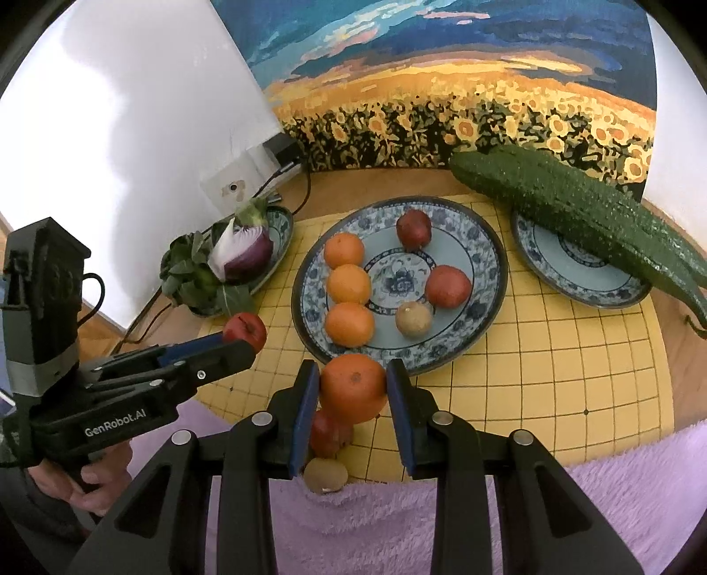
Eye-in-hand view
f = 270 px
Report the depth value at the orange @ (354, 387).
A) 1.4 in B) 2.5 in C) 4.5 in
C) 4.5 in
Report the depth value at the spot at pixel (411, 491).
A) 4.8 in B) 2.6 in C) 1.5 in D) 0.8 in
A) 4.8 in
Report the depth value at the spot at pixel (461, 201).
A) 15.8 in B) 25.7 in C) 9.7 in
C) 9.7 in
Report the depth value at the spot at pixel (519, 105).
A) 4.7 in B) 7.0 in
B) 7.0 in
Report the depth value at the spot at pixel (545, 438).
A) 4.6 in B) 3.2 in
A) 4.6 in
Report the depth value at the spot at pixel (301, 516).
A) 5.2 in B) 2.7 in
A) 5.2 in
